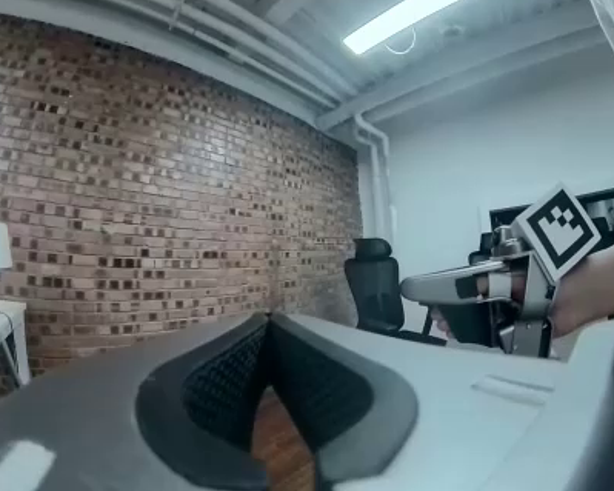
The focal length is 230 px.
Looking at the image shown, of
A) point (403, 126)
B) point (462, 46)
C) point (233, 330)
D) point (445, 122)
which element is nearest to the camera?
point (233, 330)

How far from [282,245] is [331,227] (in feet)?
2.321

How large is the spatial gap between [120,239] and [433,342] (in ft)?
6.483

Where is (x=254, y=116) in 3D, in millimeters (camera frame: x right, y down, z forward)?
(-412, -1061, 1675)

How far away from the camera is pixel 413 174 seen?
2.405 metres

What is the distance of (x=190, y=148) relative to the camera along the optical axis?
1.277 meters

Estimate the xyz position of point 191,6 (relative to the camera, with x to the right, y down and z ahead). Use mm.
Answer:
(-661, -1443, 833)

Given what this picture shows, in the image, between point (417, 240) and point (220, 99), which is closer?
point (220, 99)

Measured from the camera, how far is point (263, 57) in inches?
60.75

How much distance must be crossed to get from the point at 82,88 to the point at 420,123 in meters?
3.058

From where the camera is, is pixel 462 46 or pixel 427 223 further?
pixel 427 223

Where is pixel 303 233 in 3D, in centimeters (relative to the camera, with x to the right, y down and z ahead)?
(-2.5, -10.8, 208.0)

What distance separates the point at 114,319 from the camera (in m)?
0.977

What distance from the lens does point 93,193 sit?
0.870 metres

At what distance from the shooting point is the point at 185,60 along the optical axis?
118.0cm

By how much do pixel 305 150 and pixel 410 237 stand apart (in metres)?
1.431

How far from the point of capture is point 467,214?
2.092 meters

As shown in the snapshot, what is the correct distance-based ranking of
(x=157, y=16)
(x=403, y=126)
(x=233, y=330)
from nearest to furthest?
(x=233, y=330)
(x=157, y=16)
(x=403, y=126)

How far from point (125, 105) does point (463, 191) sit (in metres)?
2.884

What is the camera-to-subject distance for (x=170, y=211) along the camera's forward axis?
1202 mm

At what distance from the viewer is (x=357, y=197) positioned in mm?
2837

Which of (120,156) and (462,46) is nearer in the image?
(120,156)

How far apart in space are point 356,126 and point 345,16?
1.101 m
